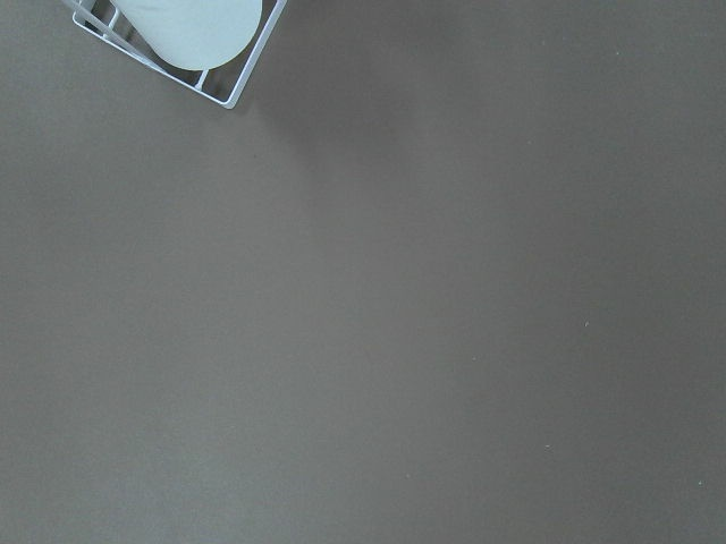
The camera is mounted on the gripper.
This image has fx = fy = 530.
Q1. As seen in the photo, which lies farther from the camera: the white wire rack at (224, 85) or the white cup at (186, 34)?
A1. white wire rack

